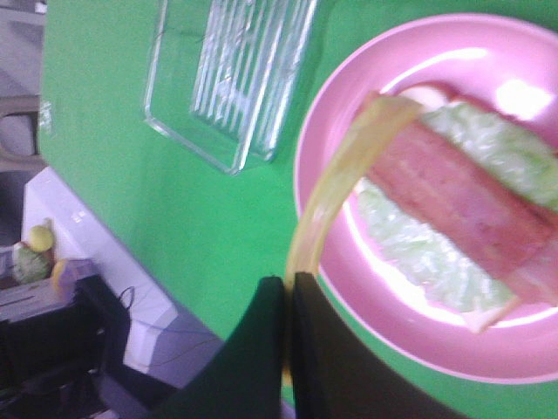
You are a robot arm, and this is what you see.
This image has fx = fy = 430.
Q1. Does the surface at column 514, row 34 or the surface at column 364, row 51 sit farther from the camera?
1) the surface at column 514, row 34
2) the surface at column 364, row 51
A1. 2)

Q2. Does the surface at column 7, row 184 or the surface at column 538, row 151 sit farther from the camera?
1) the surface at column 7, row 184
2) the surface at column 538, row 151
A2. 1)

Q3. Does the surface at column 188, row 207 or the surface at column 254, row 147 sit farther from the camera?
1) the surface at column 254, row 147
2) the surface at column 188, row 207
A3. 2)

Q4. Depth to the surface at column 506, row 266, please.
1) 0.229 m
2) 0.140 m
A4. 1)

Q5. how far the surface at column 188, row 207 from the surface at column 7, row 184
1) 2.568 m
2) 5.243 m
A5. 1)

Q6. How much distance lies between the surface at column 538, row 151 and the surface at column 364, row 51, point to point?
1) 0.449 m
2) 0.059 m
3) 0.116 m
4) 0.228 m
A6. 3)

